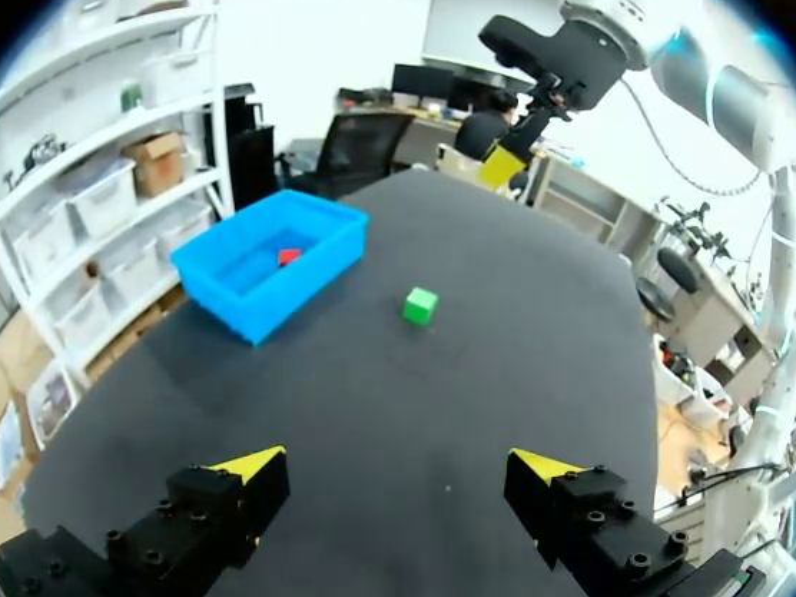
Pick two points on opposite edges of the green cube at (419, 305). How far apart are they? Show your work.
Actual span ≈ 4.3 cm
Opposite edges: (413, 323), (426, 289)
Apparent span = √((426 − 413)² + (323 − 289)²) = 36 px
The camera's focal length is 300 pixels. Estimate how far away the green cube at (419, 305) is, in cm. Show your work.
Depth = focal length × actual span ÷ apparent span = 300 × 4.3 ÷ 36 = 35.8 cm
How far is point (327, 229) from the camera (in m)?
0.432
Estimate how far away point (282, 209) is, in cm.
43.5
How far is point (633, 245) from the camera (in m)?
2.065
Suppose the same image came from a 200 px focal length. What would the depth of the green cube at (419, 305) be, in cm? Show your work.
Depth = focal length × actual span ÷ apparent span = 200 × 4.3 ÷ 36 = 23.9 cm
